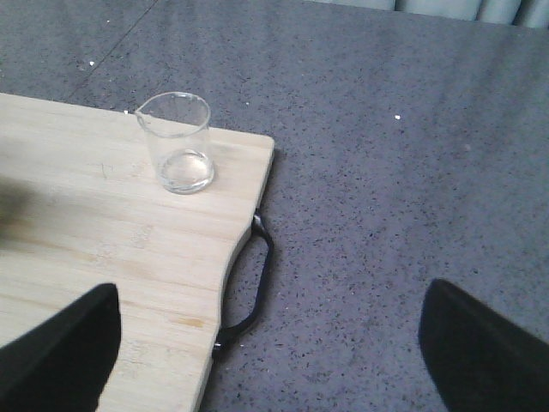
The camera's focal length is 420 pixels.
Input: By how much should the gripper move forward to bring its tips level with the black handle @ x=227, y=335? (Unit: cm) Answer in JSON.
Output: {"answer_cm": 10.7}
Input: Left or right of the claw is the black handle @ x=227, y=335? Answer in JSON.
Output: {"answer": "left"}
